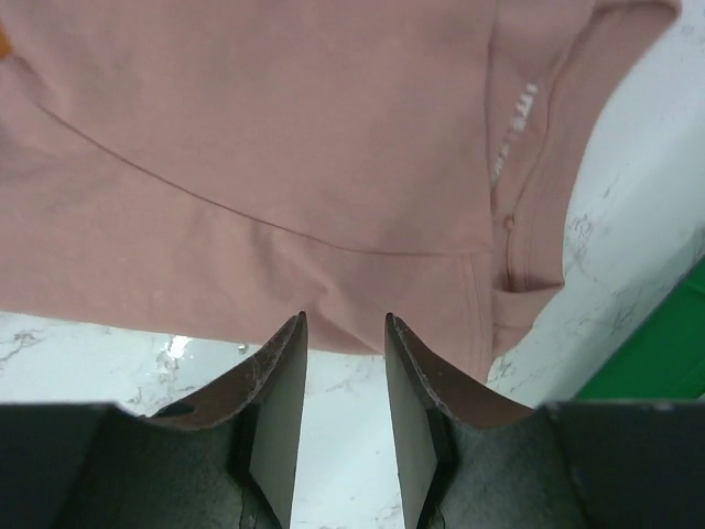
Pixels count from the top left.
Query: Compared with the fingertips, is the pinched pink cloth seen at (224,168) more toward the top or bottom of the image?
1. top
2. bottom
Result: 1
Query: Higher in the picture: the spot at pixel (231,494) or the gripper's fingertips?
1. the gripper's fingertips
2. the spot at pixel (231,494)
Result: 1
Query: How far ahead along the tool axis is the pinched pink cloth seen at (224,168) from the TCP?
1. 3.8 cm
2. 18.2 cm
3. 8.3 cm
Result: 3
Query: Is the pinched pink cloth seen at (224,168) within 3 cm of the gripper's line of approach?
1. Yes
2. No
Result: 2
